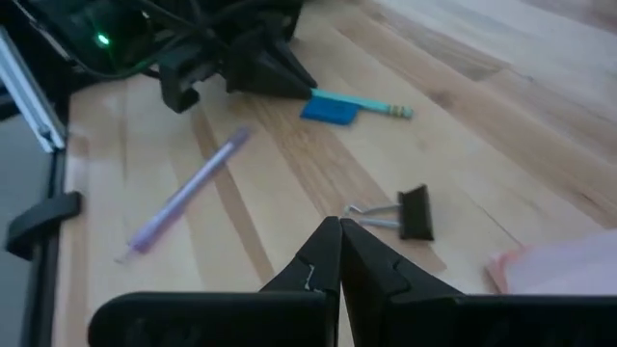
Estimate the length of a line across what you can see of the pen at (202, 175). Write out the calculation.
Real size: about 14.5 cm
Edge pixels: (122, 262), (247, 127)
Size in pixels = sqrt((247 - 122)^2 + (262 - 127)^2) = 184 px
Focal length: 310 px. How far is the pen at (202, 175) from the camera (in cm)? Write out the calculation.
Distance from the camera = focal length * real size / size in pixels = 310 * 14.5 / 184 = 24.4 cm
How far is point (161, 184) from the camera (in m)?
0.261
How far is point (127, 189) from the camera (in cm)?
26.4
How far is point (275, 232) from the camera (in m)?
0.212
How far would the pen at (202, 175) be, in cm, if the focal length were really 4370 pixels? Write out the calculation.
Distance from the camera = focal length * real size / size in pixels = 4370 * 14.5 / 184 = 344.4 cm
